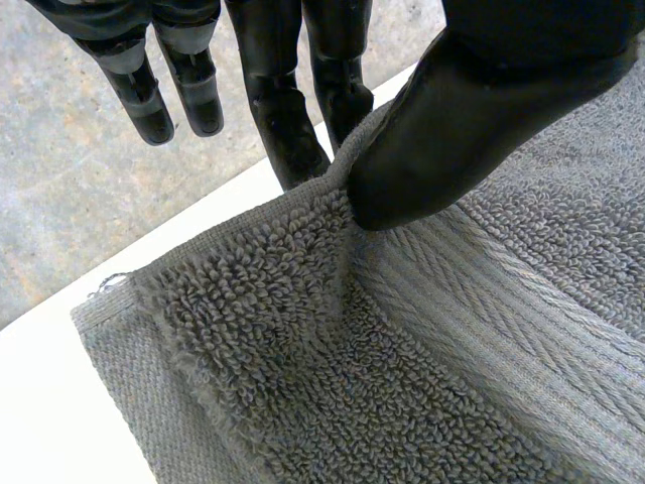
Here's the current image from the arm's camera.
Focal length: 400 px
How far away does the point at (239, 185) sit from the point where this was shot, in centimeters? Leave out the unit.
52.7

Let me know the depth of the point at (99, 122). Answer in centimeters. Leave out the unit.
48.9

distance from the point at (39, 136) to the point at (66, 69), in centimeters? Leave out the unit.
8.6

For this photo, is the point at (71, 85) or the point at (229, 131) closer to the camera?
point at (71, 85)

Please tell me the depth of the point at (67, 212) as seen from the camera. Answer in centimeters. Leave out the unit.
49.9

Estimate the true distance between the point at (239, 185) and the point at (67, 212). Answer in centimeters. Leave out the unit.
21.9

